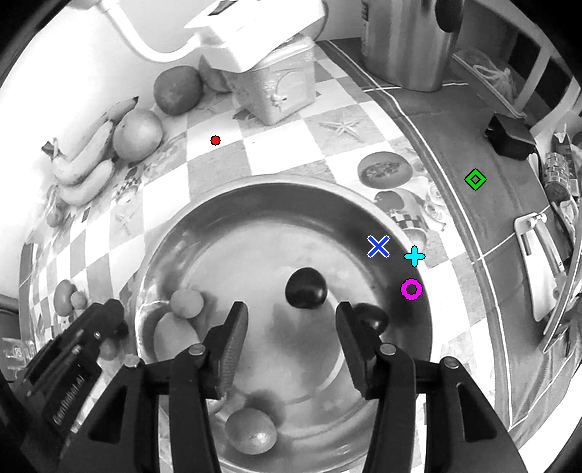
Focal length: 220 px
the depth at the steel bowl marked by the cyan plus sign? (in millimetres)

Roughly 124 millimeters

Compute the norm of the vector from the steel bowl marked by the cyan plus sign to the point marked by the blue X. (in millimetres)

Roughly 27 millimeters

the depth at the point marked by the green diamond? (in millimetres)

Roughly 158 millimeters

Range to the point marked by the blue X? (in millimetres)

Roughly 143 millimeters

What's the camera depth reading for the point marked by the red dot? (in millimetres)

Roughly 213 millimeters

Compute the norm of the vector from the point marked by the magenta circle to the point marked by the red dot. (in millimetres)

Roughly 232 millimeters

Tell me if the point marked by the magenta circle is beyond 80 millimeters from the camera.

Yes

